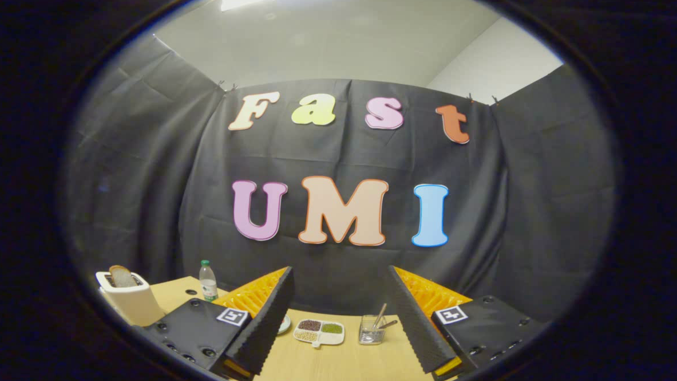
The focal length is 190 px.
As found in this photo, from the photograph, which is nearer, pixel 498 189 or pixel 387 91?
pixel 498 189

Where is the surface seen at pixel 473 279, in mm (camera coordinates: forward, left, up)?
(613, -634, -478)

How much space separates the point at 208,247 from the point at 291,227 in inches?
20.06

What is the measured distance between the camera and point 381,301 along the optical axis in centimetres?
64.8

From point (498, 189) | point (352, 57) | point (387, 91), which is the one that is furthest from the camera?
point (352, 57)

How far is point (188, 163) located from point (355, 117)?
3.221 ft

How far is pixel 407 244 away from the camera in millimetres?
695

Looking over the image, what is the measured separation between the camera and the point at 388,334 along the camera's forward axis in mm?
438

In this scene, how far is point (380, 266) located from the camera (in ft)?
2.246

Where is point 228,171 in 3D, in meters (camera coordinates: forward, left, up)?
(0.847, 0.567, 0.119)

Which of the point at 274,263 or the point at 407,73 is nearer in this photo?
the point at 274,263

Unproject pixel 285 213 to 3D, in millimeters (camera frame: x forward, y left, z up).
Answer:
(770, 227, -110)

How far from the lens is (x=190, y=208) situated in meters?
0.786

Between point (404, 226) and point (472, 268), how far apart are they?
42.9 centimetres

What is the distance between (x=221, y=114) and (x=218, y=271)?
41.72 inches

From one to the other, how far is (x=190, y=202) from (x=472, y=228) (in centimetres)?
142.5

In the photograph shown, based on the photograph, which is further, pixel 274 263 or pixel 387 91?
pixel 387 91

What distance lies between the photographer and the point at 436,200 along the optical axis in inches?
28.40

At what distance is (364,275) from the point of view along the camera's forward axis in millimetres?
681

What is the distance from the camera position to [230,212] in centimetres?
79.3

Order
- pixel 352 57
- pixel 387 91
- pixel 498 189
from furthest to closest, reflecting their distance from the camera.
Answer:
pixel 352 57
pixel 387 91
pixel 498 189

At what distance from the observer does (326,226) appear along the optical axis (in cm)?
74.7

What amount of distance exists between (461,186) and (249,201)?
3.210 feet
